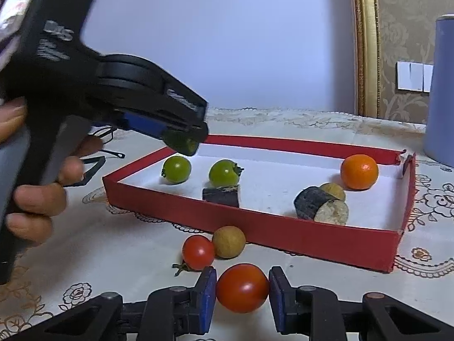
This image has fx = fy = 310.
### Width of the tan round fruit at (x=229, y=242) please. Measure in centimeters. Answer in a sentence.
The width across the tan round fruit at (x=229, y=242) works out to 2.5 centimeters.

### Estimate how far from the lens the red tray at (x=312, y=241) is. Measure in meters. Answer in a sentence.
Looking through the camera, the red tray at (x=312, y=241) is about 0.223 meters away.

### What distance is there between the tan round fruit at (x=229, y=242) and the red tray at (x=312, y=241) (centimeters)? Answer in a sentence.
The Euclidean distance from the tan round fruit at (x=229, y=242) to the red tray at (x=312, y=241) measures 6.2 centimeters.

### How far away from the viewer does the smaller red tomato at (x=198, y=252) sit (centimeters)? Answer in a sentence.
The smaller red tomato at (x=198, y=252) is at a depth of 22.8 centimeters.

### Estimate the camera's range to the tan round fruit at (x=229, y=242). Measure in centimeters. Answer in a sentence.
The range from the camera to the tan round fruit at (x=229, y=242) is 23.4 centimeters.

